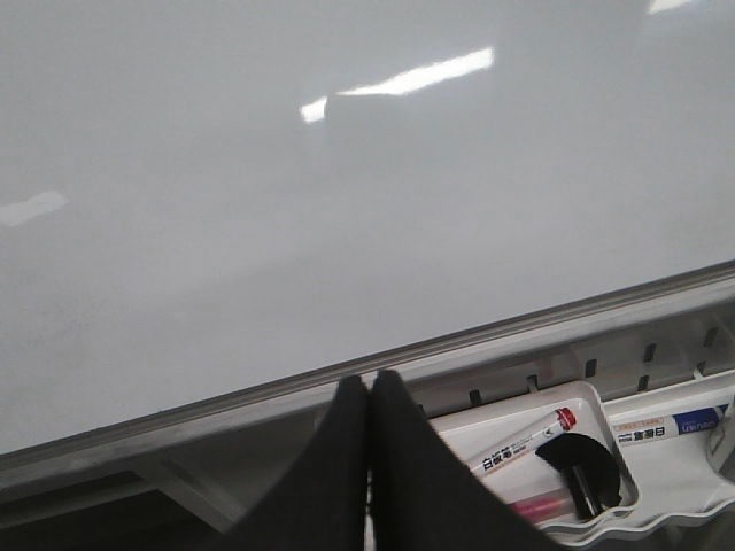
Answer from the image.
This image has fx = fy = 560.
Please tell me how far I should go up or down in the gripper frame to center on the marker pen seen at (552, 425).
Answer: 174 millimeters down
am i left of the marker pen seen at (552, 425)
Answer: yes
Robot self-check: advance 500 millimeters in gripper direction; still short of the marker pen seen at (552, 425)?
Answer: no
